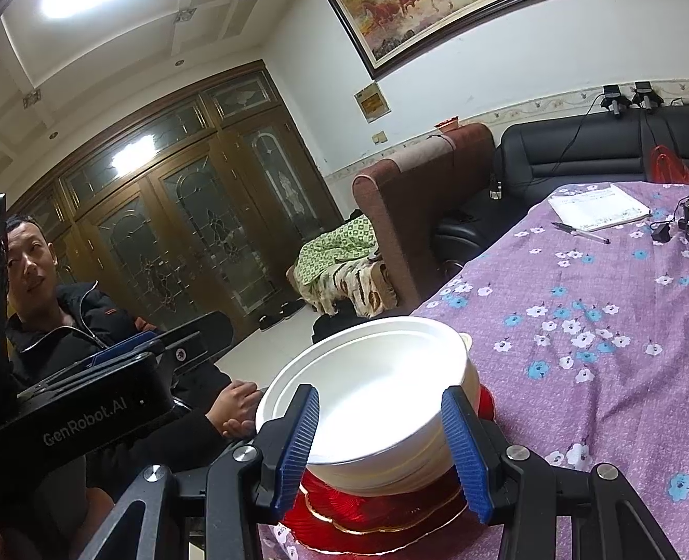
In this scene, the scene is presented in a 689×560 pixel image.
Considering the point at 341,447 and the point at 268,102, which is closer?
the point at 341,447

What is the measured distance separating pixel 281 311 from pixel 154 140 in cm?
213.0

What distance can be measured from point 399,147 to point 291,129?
4.655 ft

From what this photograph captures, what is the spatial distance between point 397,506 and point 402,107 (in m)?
2.469

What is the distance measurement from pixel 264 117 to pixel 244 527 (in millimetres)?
3570

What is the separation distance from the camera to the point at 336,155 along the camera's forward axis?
3.111 m

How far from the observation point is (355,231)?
2.189 meters

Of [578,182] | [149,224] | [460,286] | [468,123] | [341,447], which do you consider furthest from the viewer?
[149,224]

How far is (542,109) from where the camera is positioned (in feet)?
4.390

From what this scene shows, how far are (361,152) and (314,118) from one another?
2.366 ft

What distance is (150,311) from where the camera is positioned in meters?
2.565

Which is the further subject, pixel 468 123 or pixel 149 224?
pixel 149 224

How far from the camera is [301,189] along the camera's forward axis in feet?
10.910

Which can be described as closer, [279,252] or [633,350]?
[633,350]

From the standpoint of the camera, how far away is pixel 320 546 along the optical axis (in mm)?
151

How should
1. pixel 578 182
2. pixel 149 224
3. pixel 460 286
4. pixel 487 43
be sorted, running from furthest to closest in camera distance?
pixel 149 224
pixel 487 43
pixel 578 182
pixel 460 286

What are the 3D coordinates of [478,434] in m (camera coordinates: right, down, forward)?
(0.040, 0.046, 0.081)

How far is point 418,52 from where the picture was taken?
1.718 meters

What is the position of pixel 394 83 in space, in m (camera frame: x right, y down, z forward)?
(0.334, -1.475, 2.044)

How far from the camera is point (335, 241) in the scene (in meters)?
2.287

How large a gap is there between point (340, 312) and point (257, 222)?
58.03 inches

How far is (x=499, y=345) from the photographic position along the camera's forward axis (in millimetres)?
314

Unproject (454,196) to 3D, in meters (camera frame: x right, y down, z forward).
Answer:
(0.554, -0.435, 1.528)
